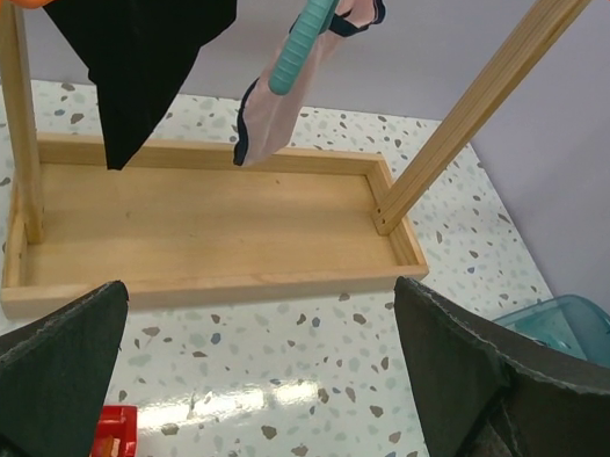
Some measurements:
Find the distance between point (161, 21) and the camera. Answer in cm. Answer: 35.5
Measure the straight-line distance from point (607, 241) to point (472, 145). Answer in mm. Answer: 359
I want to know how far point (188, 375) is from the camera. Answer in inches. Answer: 21.2
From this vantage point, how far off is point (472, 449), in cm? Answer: 9.5
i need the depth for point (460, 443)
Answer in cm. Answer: 10.1
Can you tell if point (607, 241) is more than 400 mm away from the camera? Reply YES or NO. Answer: YES
